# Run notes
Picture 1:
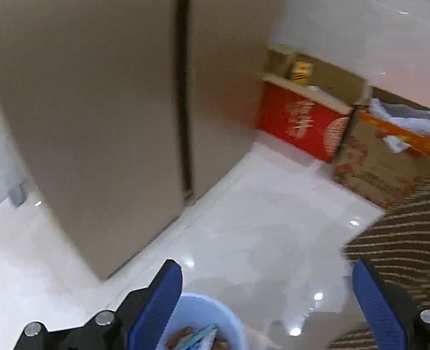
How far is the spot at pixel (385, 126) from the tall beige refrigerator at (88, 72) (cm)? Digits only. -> 100.7
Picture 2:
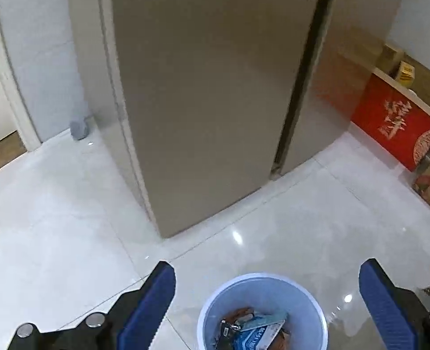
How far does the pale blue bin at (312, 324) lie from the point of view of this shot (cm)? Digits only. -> 47.0
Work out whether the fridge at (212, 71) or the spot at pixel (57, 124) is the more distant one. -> spot at pixel (57, 124)
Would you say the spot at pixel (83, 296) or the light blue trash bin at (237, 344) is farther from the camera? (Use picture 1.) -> spot at pixel (83, 296)
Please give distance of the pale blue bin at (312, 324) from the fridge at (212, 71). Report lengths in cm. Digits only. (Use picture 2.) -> 52.7
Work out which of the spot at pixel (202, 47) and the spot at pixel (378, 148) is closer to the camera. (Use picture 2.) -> spot at pixel (202, 47)
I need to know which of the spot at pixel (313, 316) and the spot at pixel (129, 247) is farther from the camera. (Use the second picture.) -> spot at pixel (129, 247)
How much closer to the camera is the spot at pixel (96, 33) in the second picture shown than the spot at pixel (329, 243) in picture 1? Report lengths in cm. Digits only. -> 51.7
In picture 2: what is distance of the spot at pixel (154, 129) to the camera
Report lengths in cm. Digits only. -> 50.4
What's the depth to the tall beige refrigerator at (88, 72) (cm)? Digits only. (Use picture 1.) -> 46.9
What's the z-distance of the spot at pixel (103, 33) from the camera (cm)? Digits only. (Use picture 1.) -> 44.6
